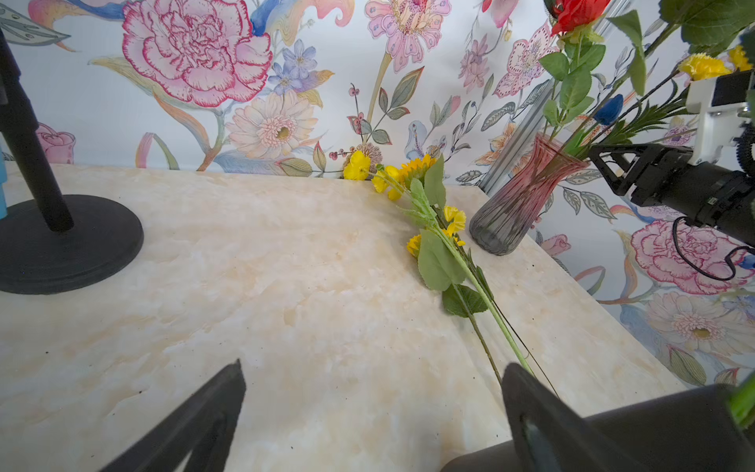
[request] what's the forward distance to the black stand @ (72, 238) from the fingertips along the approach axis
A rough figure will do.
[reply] ~15 centimetres
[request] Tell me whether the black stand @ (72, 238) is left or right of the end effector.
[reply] left
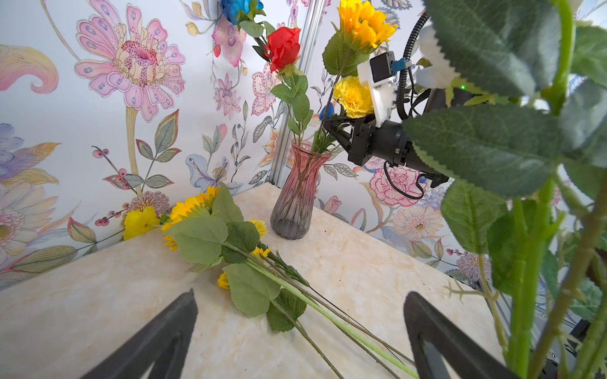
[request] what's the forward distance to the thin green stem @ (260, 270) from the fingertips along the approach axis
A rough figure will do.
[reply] ~19 centimetres
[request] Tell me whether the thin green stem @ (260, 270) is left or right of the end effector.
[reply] left
